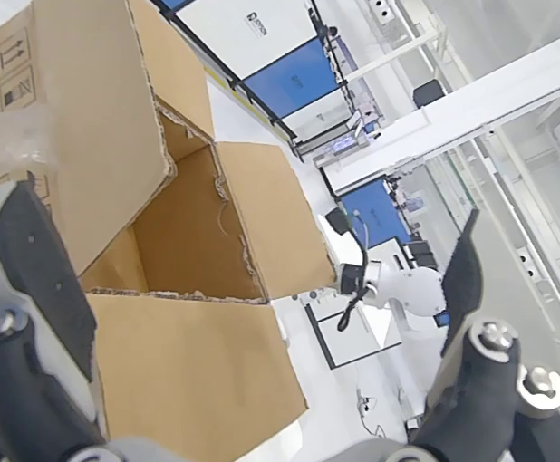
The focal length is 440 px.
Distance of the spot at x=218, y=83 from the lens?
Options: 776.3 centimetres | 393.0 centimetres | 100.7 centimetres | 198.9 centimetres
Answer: 393.0 centimetres
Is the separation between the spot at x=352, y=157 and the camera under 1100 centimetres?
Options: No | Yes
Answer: Yes
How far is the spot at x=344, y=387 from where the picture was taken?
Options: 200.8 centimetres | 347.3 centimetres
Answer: 347.3 centimetres
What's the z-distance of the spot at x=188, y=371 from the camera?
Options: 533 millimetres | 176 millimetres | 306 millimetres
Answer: 306 millimetres
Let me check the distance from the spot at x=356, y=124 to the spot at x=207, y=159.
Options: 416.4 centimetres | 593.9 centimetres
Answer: 593.9 centimetres
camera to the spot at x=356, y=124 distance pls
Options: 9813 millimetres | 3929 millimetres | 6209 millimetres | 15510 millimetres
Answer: 6209 millimetres
